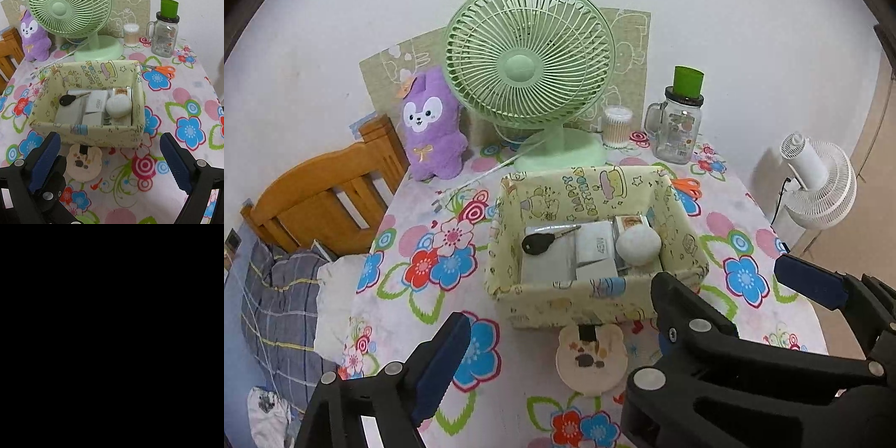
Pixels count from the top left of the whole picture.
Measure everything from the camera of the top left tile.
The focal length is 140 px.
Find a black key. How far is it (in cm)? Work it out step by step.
Pixel: (68, 101)
Edge pixels: (59, 102), (90, 92)
Size in the image = sqrt((90 - 59)^2 + (102 - 92)^2) = 33 px
Actual size: about 7.6 cm
Depth = focal length * actual size / size in the image = 140 * 7.6 / 33 = 32.2 cm
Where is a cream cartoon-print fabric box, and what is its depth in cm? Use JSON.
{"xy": [102, 138], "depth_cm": 22.1}
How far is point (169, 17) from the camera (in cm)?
32.1
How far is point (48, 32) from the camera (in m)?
0.498
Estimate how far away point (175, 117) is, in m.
0.298
